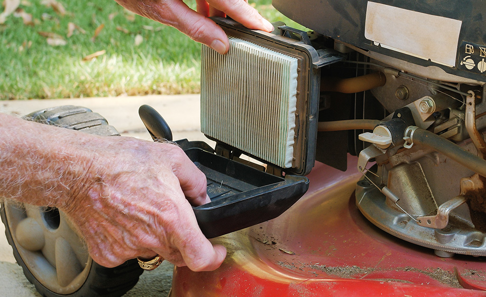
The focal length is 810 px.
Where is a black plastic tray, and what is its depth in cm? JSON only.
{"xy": [241, 194], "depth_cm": 65.4}
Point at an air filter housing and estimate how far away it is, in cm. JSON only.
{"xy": [261, 97], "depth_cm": 69.9}
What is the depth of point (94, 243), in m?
0.636
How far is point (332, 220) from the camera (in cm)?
77.9
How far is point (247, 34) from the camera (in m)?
0.713
